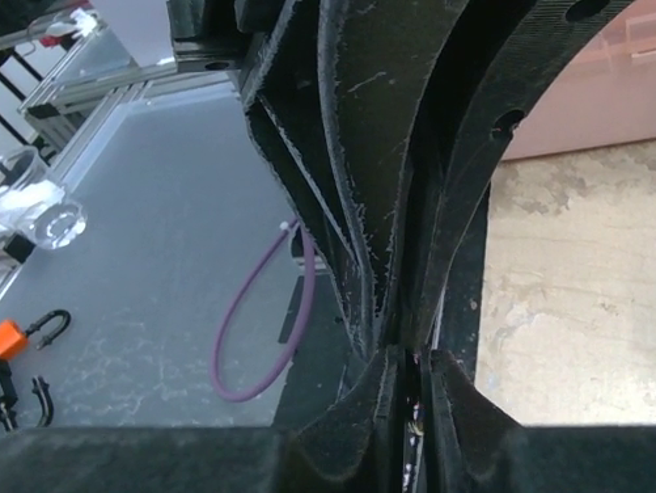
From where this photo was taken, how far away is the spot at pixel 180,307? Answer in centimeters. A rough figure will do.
The spot at pixel 180,307 sits about 55 centimeters away.
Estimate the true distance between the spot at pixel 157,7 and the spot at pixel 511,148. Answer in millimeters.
About 705 millimeters apart.
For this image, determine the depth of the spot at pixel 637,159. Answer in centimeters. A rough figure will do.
About 44 centimeters.
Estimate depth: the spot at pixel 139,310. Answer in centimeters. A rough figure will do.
58 centimeters from the camera.
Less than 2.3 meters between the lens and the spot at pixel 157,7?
Yes
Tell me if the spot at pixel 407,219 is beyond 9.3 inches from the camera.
No
